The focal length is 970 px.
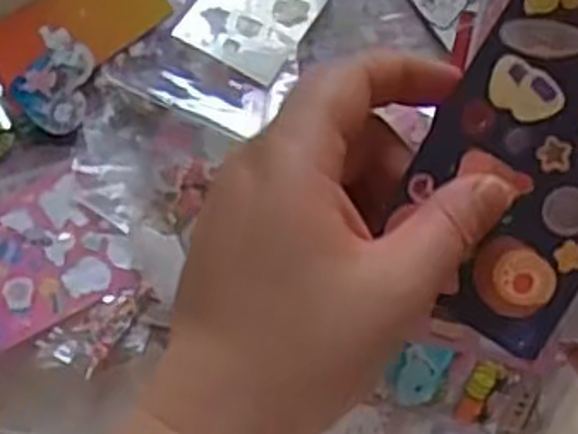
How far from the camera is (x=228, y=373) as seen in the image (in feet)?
0.844

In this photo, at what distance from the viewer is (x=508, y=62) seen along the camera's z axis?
30.9cm

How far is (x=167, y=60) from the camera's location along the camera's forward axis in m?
0.462

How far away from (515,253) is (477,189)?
28mm

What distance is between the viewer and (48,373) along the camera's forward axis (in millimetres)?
412

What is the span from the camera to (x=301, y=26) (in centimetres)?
47.3

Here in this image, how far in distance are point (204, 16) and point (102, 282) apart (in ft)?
0.446

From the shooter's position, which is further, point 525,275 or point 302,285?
point 525,275

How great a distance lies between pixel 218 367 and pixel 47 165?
0.229 meters

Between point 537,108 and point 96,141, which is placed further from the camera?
point 96,141

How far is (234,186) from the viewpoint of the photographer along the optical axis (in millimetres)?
275

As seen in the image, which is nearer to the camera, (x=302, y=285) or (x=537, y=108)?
(x=302, y=285)

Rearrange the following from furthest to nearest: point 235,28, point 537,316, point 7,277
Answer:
1. point 235,28
2. point 7,277
3. point 537,316

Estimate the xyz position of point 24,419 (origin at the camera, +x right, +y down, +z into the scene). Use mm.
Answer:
(-112, 86, 410)

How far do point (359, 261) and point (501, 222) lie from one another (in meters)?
0.065

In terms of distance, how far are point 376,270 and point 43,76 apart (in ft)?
0.872

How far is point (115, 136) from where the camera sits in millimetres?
456

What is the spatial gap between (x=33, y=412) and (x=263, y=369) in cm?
18.9

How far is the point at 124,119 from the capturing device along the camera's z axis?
0.460 metres

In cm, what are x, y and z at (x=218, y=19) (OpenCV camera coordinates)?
(-3.3, -9.4, 46.4)

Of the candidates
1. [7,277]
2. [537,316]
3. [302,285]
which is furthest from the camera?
[7,277]

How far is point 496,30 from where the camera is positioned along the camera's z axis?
0.309m

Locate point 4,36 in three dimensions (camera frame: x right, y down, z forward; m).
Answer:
(-0.142, -0.090, 0.486)
